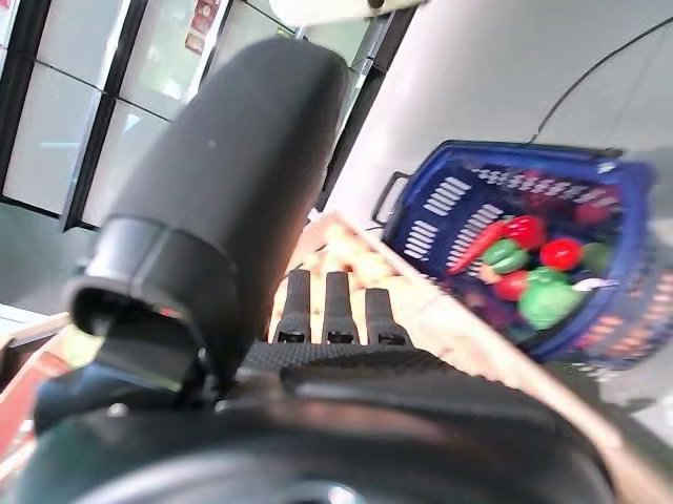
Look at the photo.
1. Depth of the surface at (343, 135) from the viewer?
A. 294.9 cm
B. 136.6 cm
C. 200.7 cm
C.
